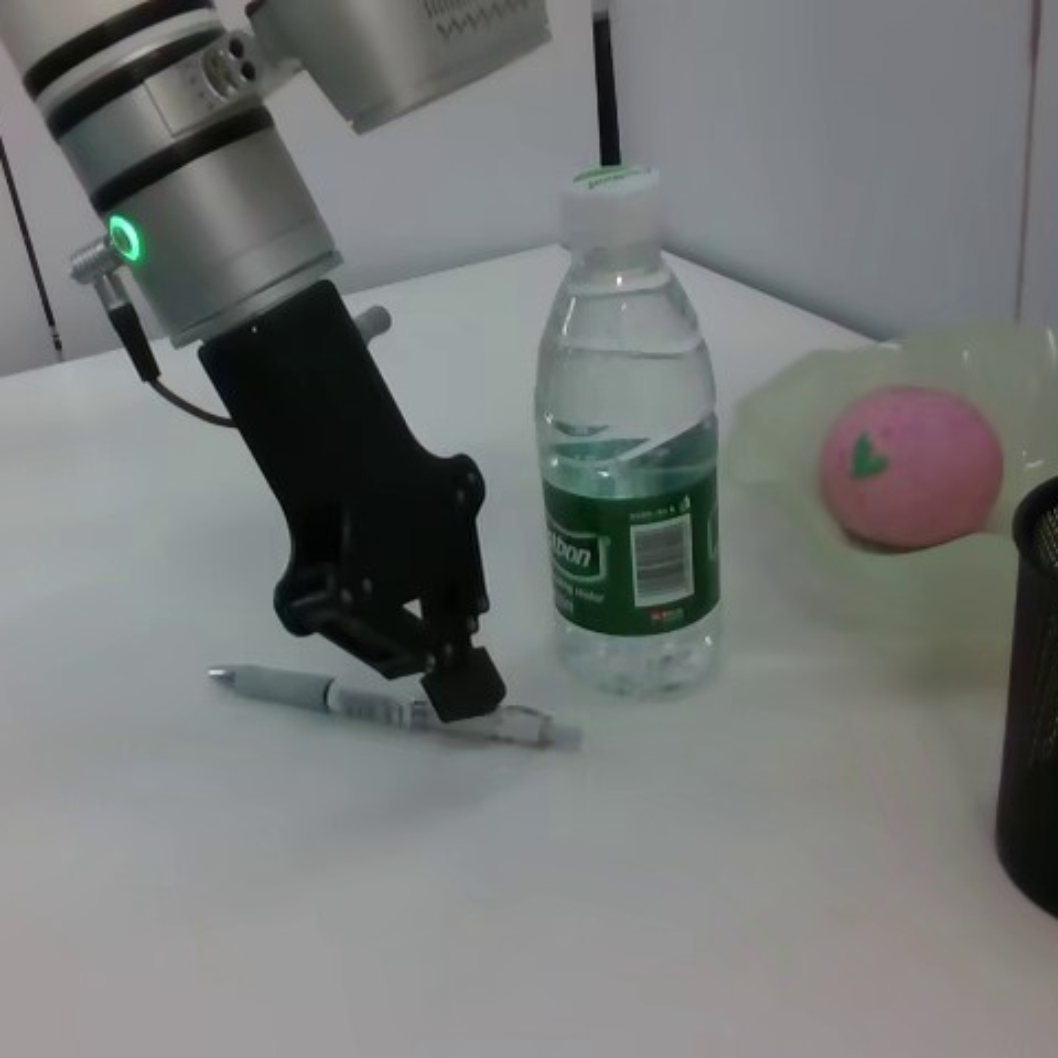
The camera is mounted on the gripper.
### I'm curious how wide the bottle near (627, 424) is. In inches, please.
2.3 in.

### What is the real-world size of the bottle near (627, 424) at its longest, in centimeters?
18.0 cm.

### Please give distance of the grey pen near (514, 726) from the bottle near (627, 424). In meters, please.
0.113 m.

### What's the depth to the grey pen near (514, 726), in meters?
0.459 m.

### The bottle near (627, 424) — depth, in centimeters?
42.0 cm.

